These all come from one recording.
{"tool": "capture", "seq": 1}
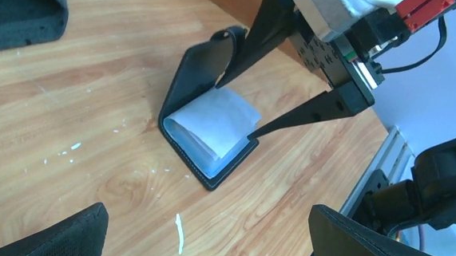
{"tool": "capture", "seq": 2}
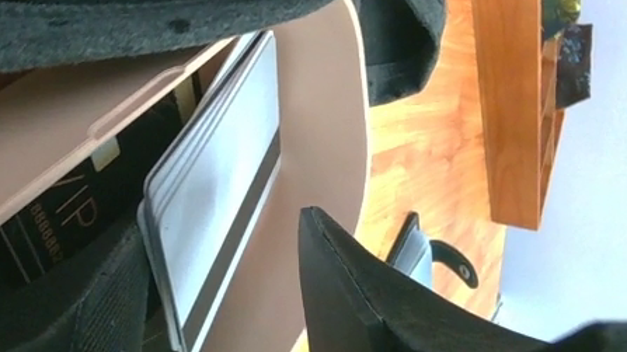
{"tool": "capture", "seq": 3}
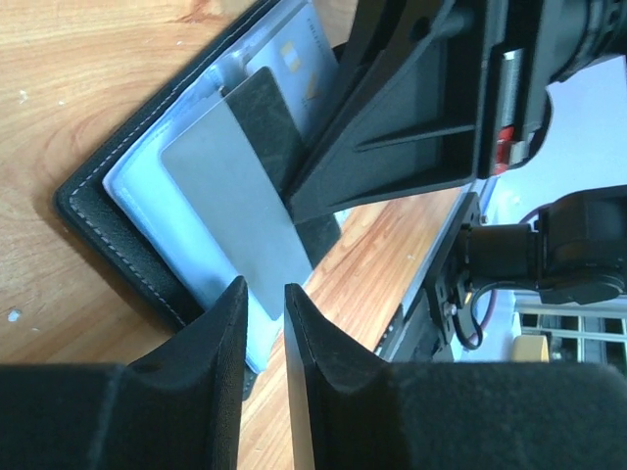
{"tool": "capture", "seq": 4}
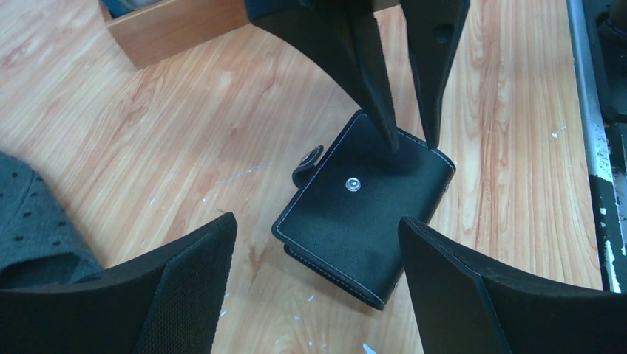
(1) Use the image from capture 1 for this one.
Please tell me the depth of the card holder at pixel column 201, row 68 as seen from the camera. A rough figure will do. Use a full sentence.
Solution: The camera is separated from the card holder at pixel column 201, row 68 by 294 mm.
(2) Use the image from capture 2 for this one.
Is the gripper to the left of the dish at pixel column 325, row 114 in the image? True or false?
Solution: true
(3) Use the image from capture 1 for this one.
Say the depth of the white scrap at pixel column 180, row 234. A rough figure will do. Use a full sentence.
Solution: The distance between the lens and the white scrap at pixel column 180, row 234 is 286 mm.
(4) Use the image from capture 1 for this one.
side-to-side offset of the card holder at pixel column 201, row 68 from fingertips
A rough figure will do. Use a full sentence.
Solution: Centering the tool tip on the card holder at pixel column 201, row 68 calls for a sideways translation of 10 mm to the left.
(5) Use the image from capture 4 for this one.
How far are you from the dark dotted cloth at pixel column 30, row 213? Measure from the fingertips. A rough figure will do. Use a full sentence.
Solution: The separation between the fingertips and the dark dotted cloth at pixel column 30, row 213 measures 205 mm.
